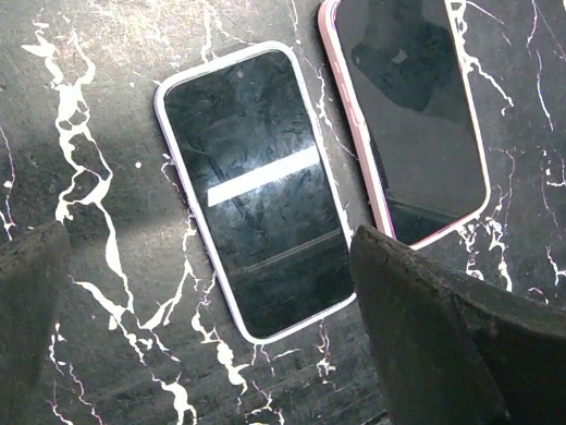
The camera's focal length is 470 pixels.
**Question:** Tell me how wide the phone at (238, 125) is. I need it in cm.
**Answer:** 7.6cm

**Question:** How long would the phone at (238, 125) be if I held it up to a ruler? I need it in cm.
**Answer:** 15.1cm

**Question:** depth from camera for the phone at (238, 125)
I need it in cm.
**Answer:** 23.6cm

